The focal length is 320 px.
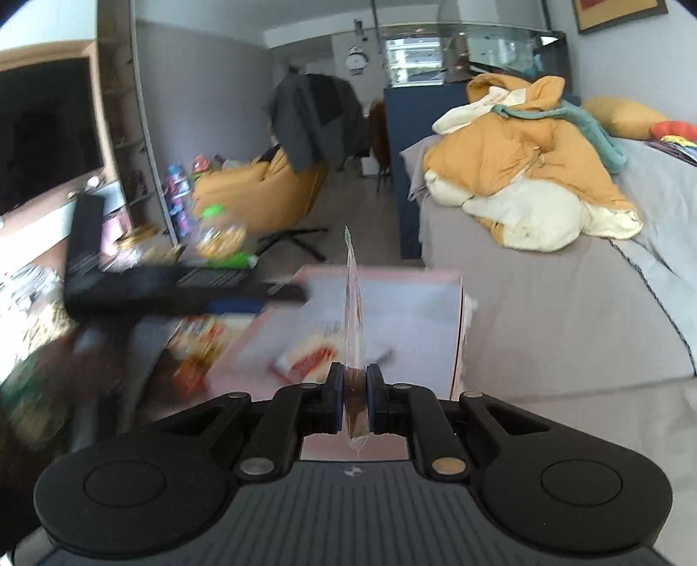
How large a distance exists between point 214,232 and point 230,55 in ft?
13.518

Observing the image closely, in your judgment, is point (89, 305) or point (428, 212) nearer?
point (89, 305)

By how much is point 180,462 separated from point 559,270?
0.679 metres

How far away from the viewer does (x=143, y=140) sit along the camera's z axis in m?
2.025

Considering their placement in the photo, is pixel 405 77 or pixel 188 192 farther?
pixel 188 192

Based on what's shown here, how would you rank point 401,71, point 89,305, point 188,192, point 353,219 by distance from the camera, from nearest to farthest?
1. point 89,305
2. point 401,71
3. point 353,219
4. point 188,192

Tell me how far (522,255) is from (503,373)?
1.087 feet

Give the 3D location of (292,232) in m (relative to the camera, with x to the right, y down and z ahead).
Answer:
(-0.379, -0.391, 2.021)

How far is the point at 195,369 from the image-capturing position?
323 mm

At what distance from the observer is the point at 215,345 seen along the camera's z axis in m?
0.337

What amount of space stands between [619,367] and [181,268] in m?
0.548

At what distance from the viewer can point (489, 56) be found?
3.992 ft

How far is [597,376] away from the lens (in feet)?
1.163

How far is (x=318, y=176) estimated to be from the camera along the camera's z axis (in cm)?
157.2

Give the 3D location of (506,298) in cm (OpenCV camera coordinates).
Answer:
(27.3, 0.9, 53.0)

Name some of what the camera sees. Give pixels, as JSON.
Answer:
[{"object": "box", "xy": [414, 305]}, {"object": "dark TV", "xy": [44, 135]}, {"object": "pack", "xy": [312, 357]}, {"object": "thin clear packet", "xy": [354, 331]}]

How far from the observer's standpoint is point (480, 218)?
0.806m

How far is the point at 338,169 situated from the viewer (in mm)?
1398
